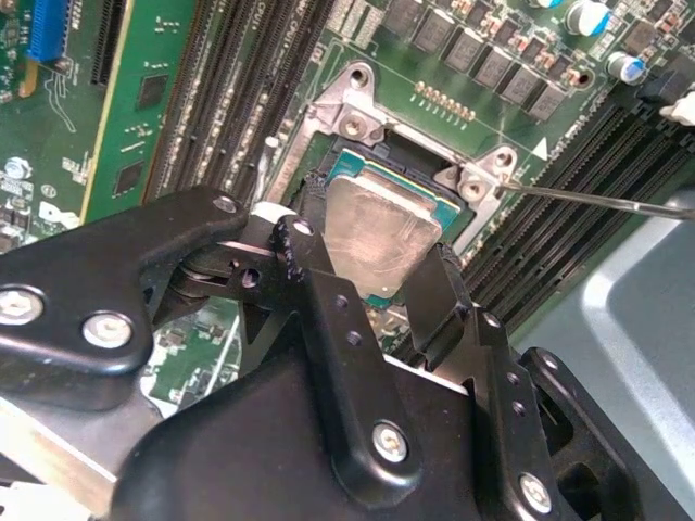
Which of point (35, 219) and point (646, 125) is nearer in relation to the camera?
point (646, 125)

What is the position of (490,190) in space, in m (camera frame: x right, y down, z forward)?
(0.050, -0.023, 0.147)

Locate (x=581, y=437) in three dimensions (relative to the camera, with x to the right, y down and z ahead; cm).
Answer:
(5.2, 4.0, 9.4)

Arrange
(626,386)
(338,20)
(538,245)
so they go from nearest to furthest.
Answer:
(338,20), (626,386), (538,245)

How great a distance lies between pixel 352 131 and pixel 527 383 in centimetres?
8.8

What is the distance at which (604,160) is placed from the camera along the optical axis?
14.4 centimetres

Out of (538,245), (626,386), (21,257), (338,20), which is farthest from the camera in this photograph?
(538,245)

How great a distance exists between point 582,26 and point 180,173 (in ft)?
0.427

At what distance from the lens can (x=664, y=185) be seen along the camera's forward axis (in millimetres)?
150

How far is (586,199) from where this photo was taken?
113mm

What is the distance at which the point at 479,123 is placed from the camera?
139 mm

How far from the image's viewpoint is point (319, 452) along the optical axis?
0.062 m

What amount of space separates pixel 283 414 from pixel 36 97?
13.9 centimetres

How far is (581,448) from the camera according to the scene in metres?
0.093

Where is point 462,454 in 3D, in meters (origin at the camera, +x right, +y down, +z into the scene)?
(0.020, 0.034, 0.075)

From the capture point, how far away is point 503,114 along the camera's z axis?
13.8 centimetres

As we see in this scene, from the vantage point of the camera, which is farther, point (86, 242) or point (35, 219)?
point (35, 219)

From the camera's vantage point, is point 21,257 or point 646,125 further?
point 646,125

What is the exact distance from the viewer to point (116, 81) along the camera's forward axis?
103 mm

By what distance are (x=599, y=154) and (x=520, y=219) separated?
33 mm

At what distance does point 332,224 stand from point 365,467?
9.7 centimetres

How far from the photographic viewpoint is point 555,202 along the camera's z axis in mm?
155
